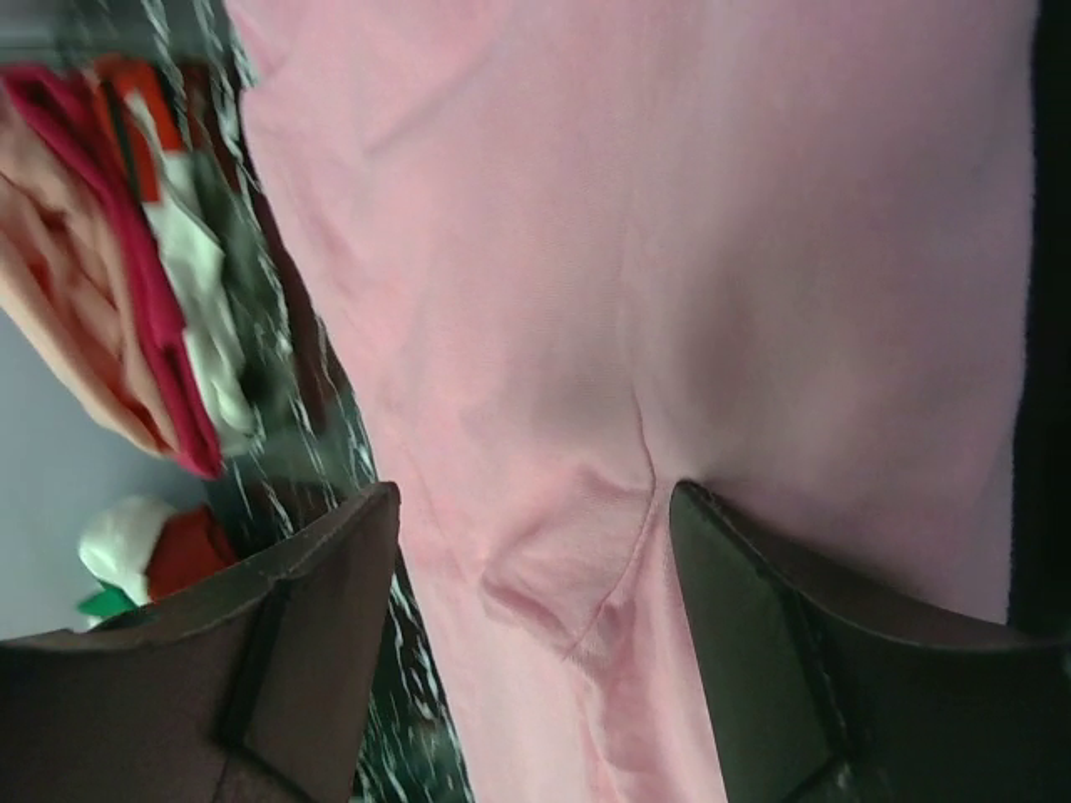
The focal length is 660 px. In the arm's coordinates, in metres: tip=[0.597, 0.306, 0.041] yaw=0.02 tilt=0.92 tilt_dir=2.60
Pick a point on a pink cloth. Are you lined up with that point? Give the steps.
Pink cloth: pixel (630, 246)
Going straight down, the gripper lands at: (608, 458)
Error right in the picture ≈ 0.004 m
Error up in the picture ≈ 0.053 m
Picture right, in the arm's axes = (cos(yaw), sin(yaw)) = (cos(0.02), sin(0.02)) = (1.000, 0.020)
Picture up, in the arm's axes = (-sin(yaw), cos(yaw)) = (-0.020, 1.000)
Move = error right × picture right + error up × picture up = 0.004 × (1.000, 0.020) + 0.053 × (-0.020, 1.000) = (0.003, 0.053) m
Goal = tip + move = (0.597, 0.306) + (0.003, 0.053) = (0.600, 0.359) m
Distance to move = √(0.003² + 0.053²) = 0.053 m
Lined up (within 0.02 m)? 0.053 ≥ 0.02, so no
